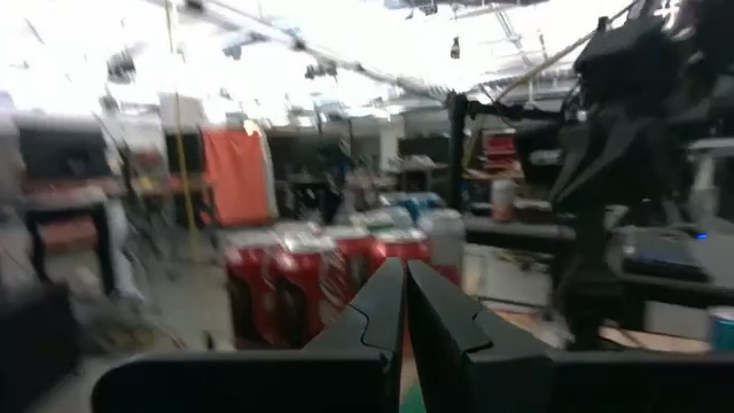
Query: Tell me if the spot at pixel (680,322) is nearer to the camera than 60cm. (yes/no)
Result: No
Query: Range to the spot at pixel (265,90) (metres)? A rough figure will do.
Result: 4.54m
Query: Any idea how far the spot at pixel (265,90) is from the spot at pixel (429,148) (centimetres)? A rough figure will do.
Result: 221cm
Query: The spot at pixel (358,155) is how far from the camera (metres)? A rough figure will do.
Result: 4.97m
